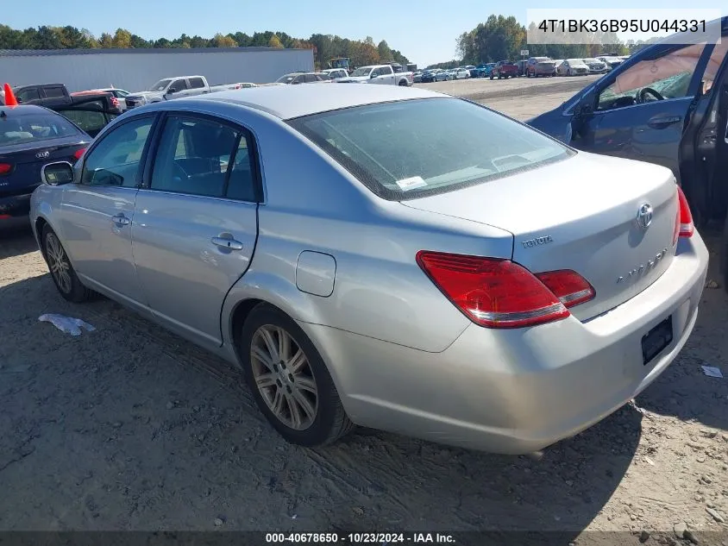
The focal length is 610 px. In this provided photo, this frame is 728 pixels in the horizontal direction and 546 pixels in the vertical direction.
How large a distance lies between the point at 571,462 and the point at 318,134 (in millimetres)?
1844

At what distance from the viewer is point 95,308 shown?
4.86 meters

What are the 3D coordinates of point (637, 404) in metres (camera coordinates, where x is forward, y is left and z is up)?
(3.06, -1.38, -0.67)

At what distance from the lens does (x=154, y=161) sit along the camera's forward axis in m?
3.49

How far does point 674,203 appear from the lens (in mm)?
2692

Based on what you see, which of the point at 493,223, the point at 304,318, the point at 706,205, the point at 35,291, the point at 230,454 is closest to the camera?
the point at 493,223

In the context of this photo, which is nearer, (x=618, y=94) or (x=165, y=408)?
(x=165, y=408)

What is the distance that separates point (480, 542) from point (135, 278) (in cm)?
251

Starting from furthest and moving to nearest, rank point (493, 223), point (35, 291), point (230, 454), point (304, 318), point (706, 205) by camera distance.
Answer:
point (35, 291), point (706, 205), point (230, 454), point (304, 318), point (493, 223)

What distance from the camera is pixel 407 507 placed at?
2.50 m

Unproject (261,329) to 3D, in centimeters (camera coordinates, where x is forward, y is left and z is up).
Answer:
(284, 48, -26)

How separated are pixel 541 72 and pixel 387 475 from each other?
55505mm

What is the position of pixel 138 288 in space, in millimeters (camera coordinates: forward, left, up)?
(3722, 1384, -95)

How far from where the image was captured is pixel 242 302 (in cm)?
286

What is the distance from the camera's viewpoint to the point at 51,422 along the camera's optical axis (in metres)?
3.28

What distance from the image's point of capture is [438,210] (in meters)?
2.26

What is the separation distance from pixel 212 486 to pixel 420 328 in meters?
1.29

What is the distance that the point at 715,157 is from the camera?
439cm

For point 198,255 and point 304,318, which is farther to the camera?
point 198,255

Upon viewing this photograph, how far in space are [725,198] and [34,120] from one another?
7611 mm

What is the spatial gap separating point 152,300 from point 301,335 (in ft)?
4.71

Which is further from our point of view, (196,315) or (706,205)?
(706,205)

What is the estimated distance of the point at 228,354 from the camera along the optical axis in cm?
315
